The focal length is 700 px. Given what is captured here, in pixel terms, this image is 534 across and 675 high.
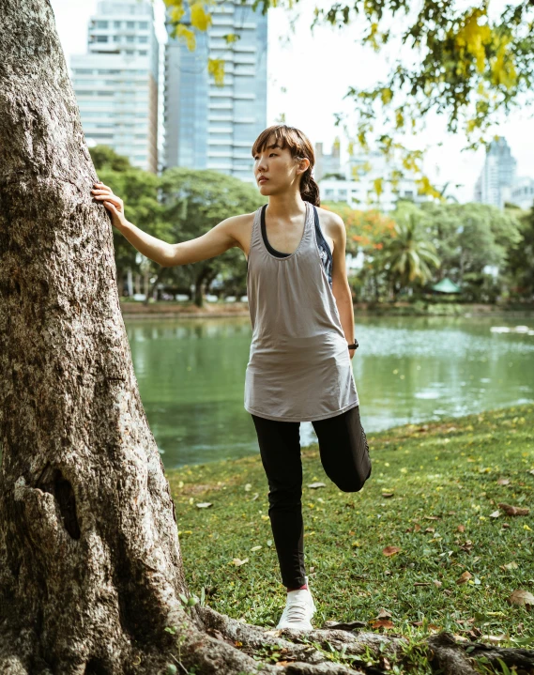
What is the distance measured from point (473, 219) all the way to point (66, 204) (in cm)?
5292

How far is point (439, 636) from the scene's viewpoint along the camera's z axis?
86.4 inches

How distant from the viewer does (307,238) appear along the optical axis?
8.22 feet

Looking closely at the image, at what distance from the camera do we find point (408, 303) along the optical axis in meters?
49.3

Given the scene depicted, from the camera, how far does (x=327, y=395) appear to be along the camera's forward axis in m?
2.50

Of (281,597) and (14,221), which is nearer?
(14,221)

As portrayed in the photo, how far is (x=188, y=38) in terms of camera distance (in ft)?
16.4

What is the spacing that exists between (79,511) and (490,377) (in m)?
13.4

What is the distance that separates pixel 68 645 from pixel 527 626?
5.20 ft

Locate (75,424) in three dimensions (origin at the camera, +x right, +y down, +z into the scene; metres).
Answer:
(-0.58, 0.27, 2.13)

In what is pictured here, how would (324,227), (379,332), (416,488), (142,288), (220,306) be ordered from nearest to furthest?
(324,227) < (416,488) < (379,332) < (220,306) < (142,288)

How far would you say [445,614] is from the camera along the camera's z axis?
2.67 metres

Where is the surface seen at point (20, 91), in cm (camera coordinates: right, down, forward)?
(-77, -76, 216)

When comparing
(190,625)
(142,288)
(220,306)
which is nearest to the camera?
(190,625)

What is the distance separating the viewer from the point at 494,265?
5353 centimetres

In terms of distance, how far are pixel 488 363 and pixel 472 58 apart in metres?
11.5

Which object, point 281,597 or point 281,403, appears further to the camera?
point 281,597

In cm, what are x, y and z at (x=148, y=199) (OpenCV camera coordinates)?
(-637, -744, 3753)

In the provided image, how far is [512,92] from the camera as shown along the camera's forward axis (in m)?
8.17

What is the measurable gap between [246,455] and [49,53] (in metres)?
6.09

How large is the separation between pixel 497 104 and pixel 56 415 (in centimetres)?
746

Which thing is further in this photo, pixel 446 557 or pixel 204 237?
pixel 446 557

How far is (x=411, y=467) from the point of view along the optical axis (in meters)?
5.53
